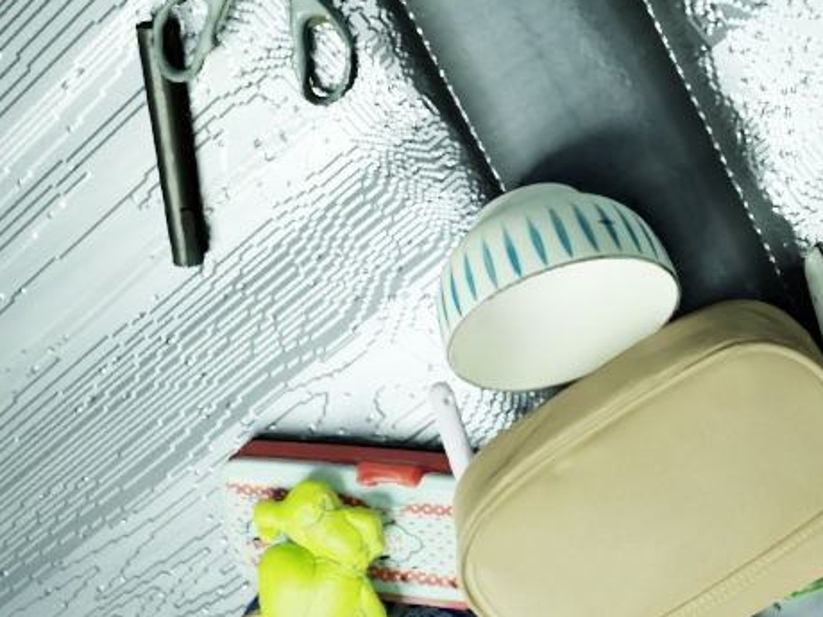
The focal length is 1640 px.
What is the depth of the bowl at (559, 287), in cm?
78.8
